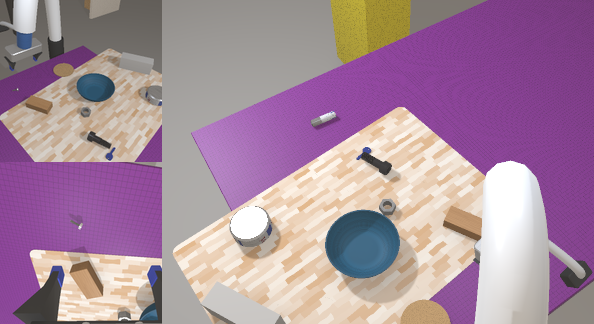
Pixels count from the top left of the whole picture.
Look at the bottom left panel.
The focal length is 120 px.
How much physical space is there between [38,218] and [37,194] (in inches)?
1.69

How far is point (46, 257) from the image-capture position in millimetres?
285

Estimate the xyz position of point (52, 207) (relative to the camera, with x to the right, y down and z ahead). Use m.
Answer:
(-0.047, -0.061, 0.223)

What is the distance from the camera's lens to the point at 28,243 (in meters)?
0.28

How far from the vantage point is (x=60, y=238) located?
0.25m

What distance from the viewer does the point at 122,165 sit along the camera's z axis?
0.17 metres

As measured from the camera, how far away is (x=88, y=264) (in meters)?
0.26

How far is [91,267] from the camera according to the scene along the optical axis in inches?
10.41

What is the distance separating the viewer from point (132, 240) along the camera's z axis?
0.22 m

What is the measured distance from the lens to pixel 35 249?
0.918 ft

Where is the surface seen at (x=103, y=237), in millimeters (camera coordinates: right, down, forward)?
(44, -9, 232)

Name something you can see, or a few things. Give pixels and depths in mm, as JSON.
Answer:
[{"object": "nut", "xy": [124, 316], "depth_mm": 323}, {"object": "block", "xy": [87, 280], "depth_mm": 260}, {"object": "bolt", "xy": [77, 224], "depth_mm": 221}]

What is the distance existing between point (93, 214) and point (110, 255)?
0.09 meters
